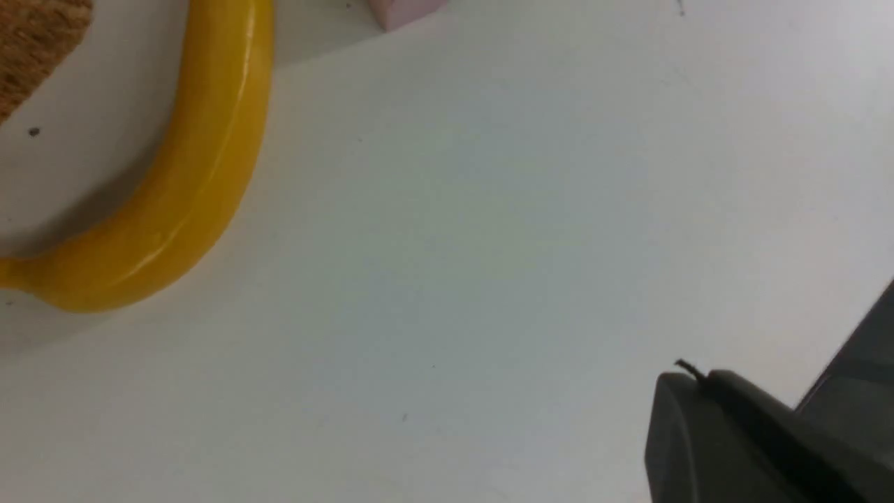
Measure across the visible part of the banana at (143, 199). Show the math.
Physical size ≈ 13.8 cm
Edge pixels: (64, 308), (272, 27)
Size in the image = sqrt((272 - 64)^2 + (308 - 27)^2) = 350 px
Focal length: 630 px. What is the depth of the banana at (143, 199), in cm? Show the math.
Depth = focal length * physical size / size in the image = 630 * 13.8 / 350 = 24.8 cm
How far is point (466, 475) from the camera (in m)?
0.286
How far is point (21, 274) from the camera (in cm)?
23.6
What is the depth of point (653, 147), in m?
0.321
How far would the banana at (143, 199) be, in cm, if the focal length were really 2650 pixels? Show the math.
Depth = focal length * physical size / size in the image = 2650 * 13.8 / 350 = 104.5 cm
